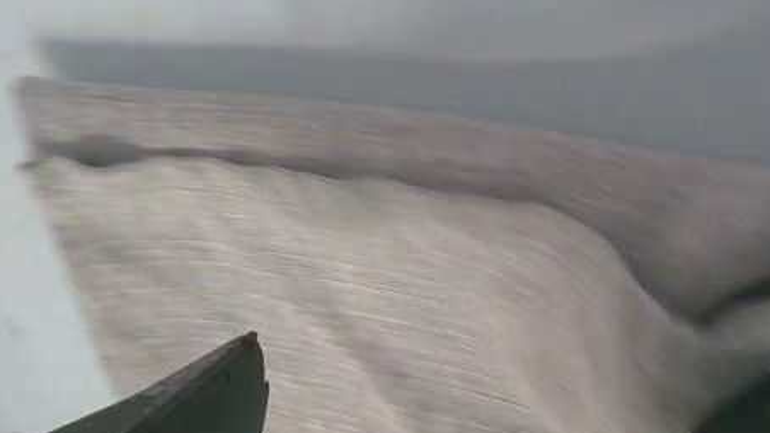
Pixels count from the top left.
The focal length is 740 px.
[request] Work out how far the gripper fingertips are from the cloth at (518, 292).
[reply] It measures 1.6 centimeters.
